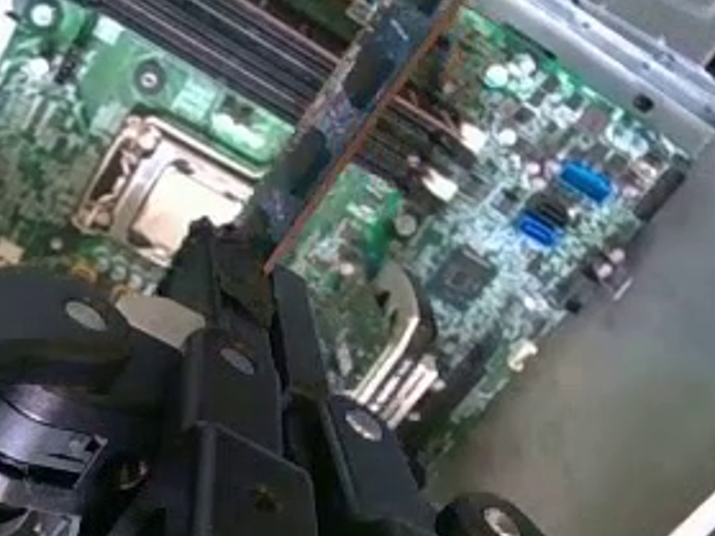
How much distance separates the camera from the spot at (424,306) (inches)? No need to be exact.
14 in

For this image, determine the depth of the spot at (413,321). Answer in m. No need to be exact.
0.35 m

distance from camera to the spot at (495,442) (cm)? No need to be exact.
43 cm

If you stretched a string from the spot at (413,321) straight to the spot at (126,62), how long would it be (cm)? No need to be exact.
14 cm

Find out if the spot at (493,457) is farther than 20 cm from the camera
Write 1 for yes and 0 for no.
1

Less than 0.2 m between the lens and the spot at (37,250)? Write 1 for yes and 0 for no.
0

